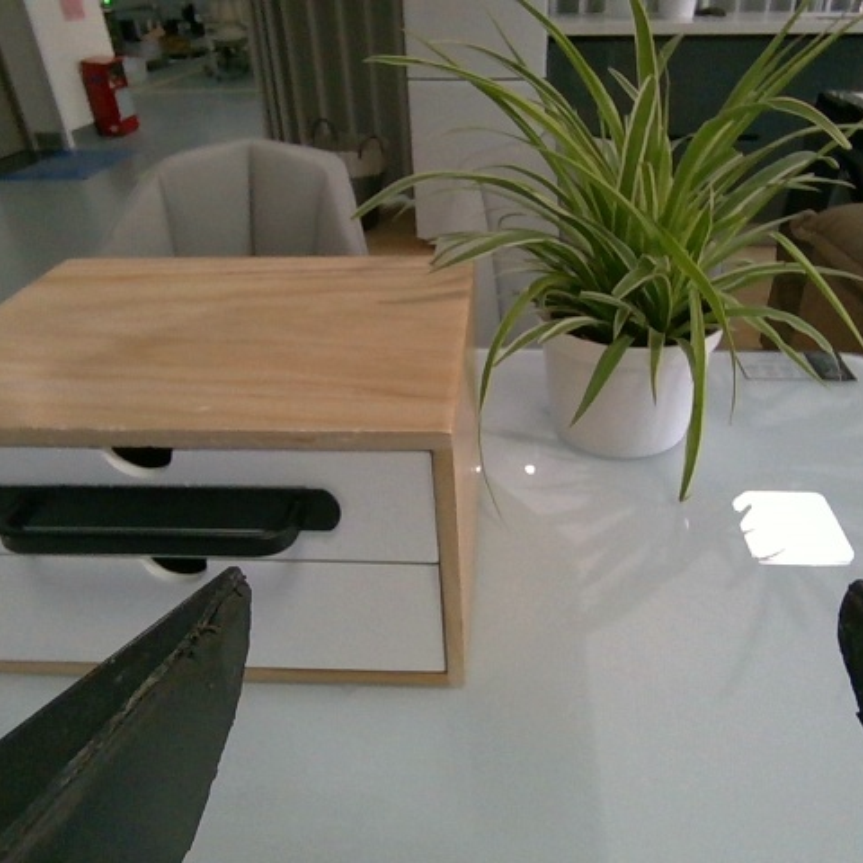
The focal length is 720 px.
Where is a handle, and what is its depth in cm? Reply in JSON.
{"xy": [40, 520], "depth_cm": 38.8}
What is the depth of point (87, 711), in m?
0.07
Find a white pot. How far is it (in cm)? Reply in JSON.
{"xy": [622, 423], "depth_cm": 67.5}
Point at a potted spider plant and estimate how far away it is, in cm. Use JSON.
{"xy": [648, 216], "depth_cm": 58.8}
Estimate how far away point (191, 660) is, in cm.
8.1
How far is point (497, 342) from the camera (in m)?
0.64
